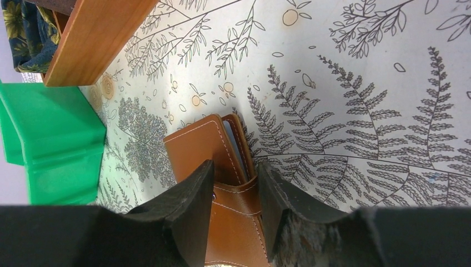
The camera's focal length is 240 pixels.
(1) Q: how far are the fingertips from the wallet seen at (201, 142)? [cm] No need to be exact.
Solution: 3
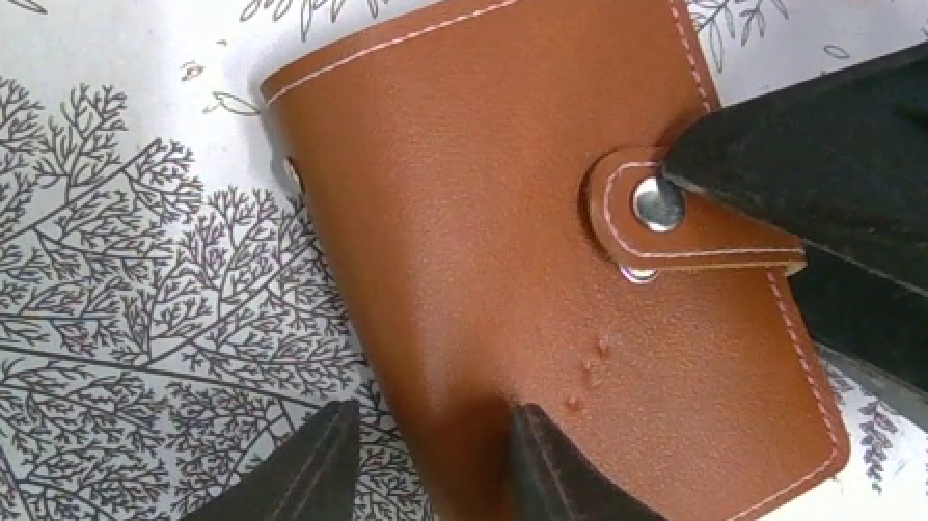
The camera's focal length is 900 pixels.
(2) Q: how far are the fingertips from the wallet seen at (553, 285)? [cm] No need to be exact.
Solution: 3
